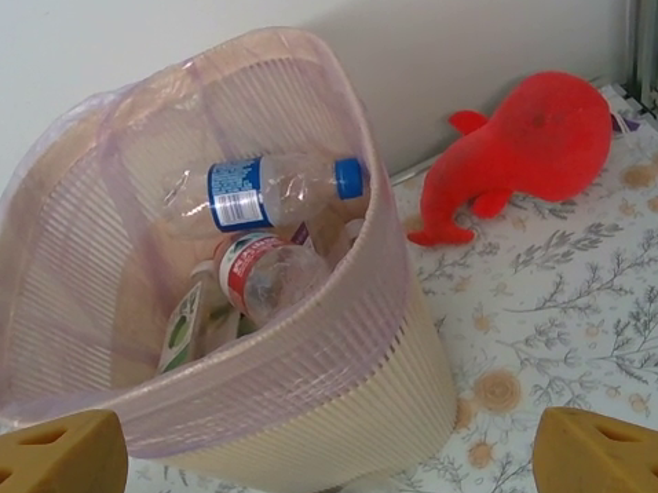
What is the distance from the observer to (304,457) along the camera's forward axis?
1.222ft

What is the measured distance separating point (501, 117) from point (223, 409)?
0.40 meters

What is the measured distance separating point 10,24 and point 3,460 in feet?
1.70

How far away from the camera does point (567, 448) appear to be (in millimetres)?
83

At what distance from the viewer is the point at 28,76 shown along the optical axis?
0.51 m

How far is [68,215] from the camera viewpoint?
40.0 centimetres

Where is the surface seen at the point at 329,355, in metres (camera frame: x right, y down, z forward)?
(0.000, 0.053, 0.265)

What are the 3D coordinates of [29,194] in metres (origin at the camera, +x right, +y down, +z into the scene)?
(-0.210, -0.036, 0.377)

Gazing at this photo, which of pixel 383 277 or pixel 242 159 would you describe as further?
pixel 242 159

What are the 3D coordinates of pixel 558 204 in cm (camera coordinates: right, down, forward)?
(23.2, -4.3, 54.9)

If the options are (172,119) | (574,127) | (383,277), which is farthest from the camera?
(574,127)

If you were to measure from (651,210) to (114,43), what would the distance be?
0.53 m

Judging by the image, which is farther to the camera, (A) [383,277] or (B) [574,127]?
(B) [574,127]

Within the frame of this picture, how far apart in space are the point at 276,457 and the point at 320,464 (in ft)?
0.17

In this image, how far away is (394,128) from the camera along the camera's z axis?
655 mm

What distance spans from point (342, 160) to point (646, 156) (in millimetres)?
334

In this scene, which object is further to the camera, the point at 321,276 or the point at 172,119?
the point at 172,119

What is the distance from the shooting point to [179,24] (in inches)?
19.87

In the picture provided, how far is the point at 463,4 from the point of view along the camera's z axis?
0.55 metres

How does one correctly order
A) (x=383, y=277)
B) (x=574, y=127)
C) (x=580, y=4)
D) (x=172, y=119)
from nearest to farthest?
(x=383, y=277), (x=172, y=119), (x=574, y=127), (x=580, y=4)

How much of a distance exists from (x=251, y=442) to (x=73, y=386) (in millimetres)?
122

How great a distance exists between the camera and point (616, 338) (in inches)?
18.00

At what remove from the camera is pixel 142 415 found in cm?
25.0
